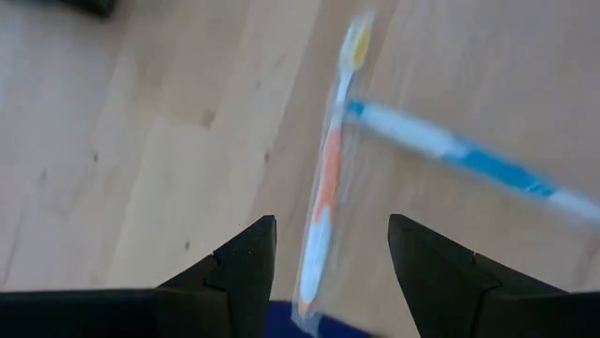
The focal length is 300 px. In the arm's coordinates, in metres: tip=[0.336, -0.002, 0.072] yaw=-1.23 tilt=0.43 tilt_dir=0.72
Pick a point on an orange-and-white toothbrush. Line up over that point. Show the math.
Orange-and-white toothbrush: pixel (322, 196)
Going straight down, the gripper lands at: (341, 209)
Error right in the picture ≈ -0.012 m
Error up in the picture ≈ 0.008 m
Picture right, in the arm's axes = (cos(yaw), sin(yaw)) = (cos(-1.23), sin(-1.23)) = (0.334, -0.942)
Picture up, in the arm's axes = (-sin(yaw), cos(yaw)) = (0.942, 0.334)
Move = error right × picture right + error up × picture up = -0.012 × (0.334, -0.942) + 0.008 × (0.942, 0.334) = (0.004, 0.014) m
New position = tip + move = (0.336, -0.002) + (0.004, 0.014) = (0.340, 0.012) m
Distance to move = √(0.004² + 0.014²) = 0.015 m
Lined up before the move (within 0.02 m)? 0.015 < 0.02, so yes
